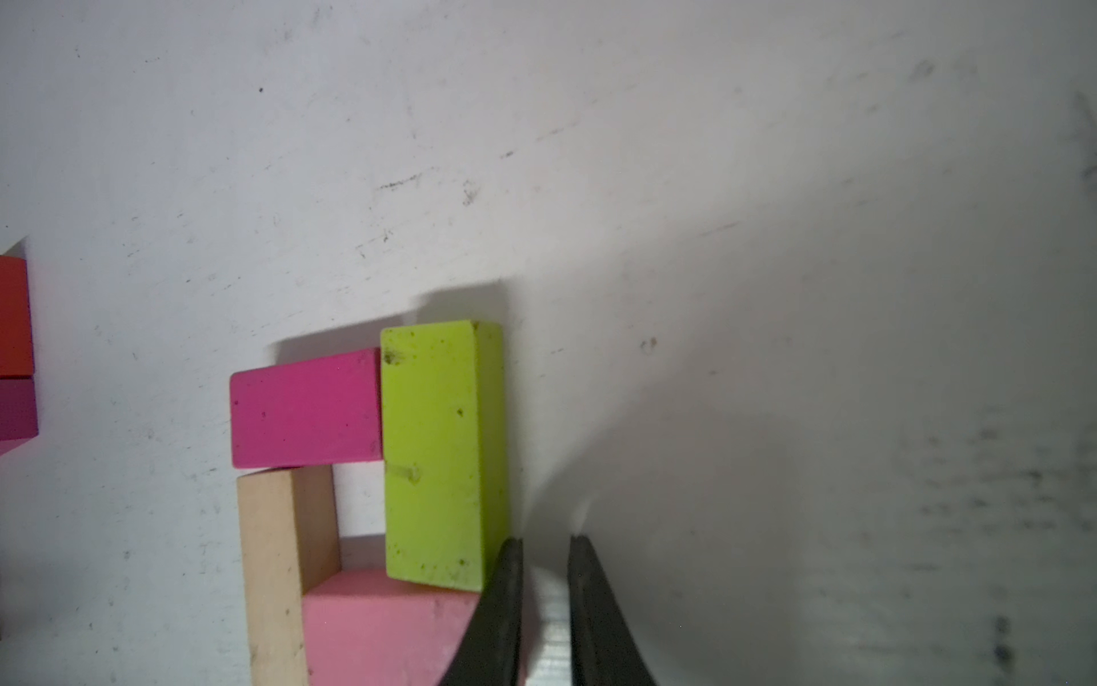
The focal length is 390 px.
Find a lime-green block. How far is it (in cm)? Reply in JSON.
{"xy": [441, 452], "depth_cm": 9.6}
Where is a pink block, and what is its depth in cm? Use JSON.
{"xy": [380, 629], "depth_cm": 10.0}
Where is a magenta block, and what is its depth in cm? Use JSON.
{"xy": [306, 409], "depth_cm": 11.2}
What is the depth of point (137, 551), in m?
0.160
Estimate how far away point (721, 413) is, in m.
0.089
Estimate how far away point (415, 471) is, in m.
0.098
